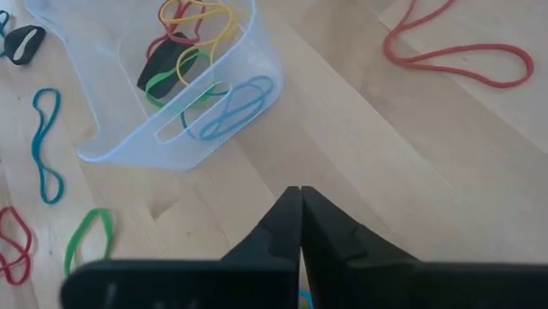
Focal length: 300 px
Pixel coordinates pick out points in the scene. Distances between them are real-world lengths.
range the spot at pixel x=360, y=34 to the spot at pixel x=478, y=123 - 10.2 cm.
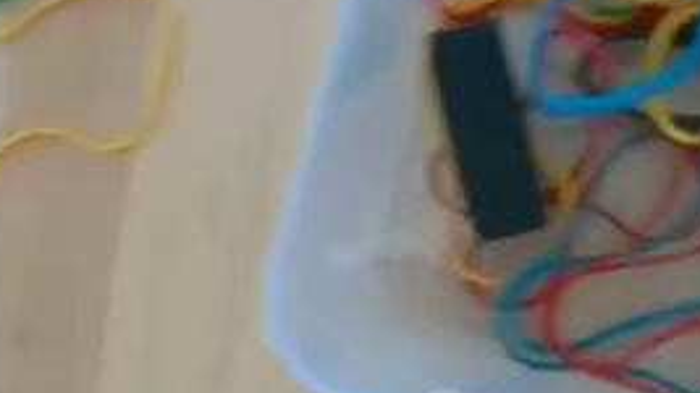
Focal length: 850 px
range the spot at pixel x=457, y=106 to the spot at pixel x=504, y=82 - 1.4 cm.
